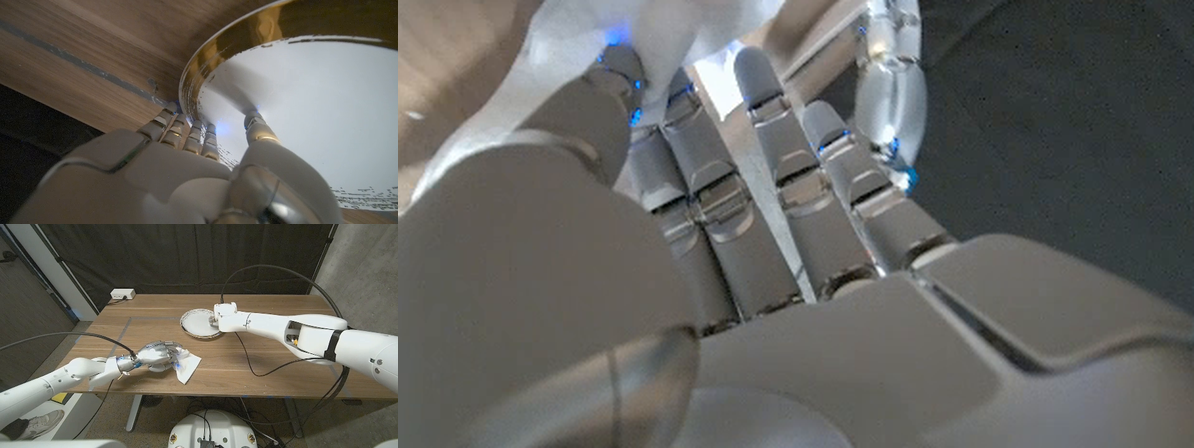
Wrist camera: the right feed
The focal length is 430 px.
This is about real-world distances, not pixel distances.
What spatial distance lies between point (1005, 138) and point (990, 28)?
17.2 cm

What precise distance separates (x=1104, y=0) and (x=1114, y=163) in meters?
0.212

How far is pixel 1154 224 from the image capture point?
69.6 centimetres

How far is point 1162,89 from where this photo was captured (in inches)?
23.37

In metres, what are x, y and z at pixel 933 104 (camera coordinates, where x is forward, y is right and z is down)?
(0.822, 0.241, -0.199)

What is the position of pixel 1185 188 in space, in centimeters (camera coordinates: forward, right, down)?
(64.3, 48.8, -4.3)

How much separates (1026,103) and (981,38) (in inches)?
4.43

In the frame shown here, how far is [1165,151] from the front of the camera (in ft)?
2.068

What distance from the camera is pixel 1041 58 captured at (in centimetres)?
66.1

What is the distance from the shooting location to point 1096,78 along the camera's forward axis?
0.631 meters

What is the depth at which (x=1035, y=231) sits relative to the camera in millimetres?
832

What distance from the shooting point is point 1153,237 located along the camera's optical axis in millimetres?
710

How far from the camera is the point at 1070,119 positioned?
684 mm

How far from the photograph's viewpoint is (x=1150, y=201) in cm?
68.0

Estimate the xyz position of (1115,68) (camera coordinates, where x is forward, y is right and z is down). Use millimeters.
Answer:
(611, 394, -182)
